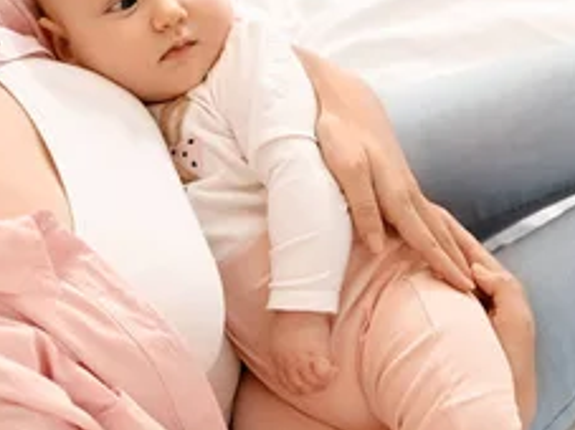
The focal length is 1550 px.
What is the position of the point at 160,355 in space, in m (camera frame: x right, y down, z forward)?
(-0.08, 0.09, 1.01)

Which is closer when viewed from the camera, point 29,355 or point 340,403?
point 29,355

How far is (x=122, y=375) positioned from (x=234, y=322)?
0.58 ft

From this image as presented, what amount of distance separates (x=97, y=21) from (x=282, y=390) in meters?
0.31

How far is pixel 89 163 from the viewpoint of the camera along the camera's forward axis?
1069 mm

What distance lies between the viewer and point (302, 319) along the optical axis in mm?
1103

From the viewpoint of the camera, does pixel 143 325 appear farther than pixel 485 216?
No

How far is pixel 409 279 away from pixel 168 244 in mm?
183

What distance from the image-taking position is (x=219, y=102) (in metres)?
1.18

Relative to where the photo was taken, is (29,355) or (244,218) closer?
(29,355)

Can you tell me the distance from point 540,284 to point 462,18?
38 cm

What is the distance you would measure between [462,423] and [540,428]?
139mm

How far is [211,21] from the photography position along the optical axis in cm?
118

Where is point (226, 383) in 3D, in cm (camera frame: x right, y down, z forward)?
(-4, 12, 114)

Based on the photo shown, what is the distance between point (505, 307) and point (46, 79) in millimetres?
367

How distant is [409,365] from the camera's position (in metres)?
1.08

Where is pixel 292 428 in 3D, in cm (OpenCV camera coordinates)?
(0, 16, 115)

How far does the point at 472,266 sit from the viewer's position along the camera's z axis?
1140 millimetres

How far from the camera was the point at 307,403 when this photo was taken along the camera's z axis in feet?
3.74

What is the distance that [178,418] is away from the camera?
40.6 inches

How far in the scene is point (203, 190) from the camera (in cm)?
116
